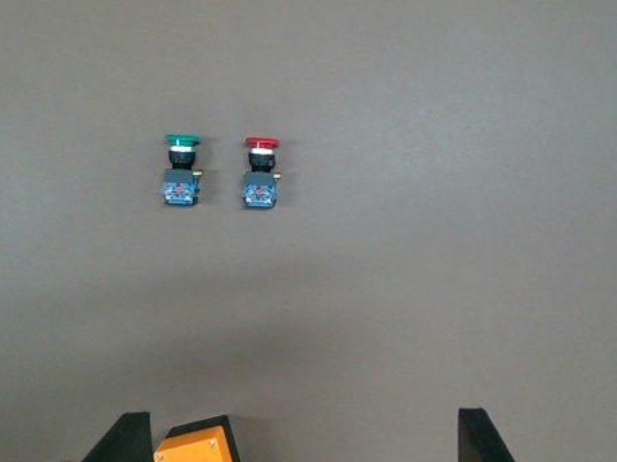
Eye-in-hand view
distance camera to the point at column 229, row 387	25 in
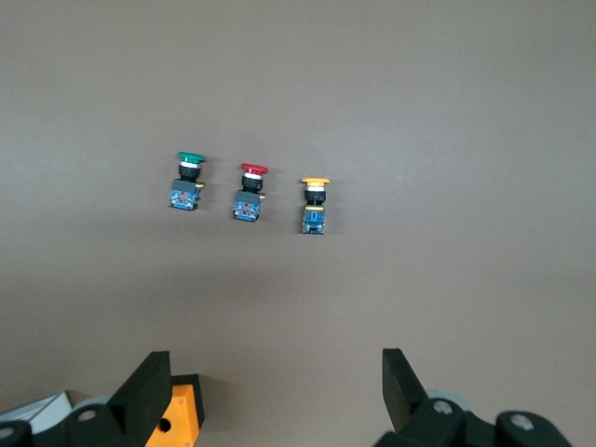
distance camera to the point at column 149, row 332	22 in
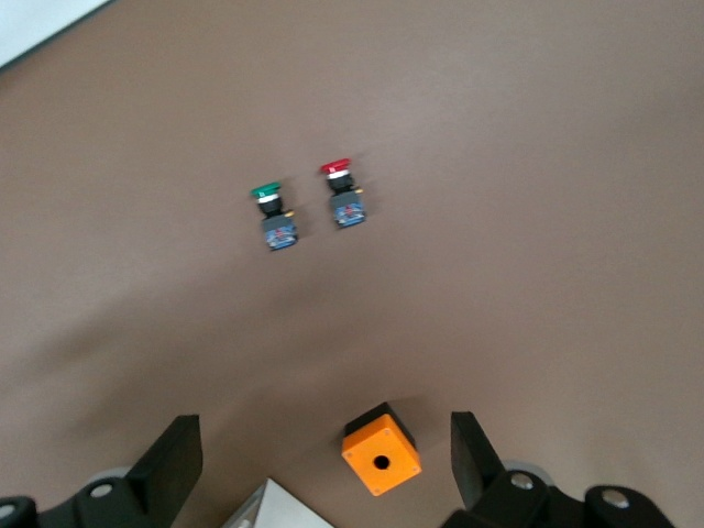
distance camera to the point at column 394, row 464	21 in
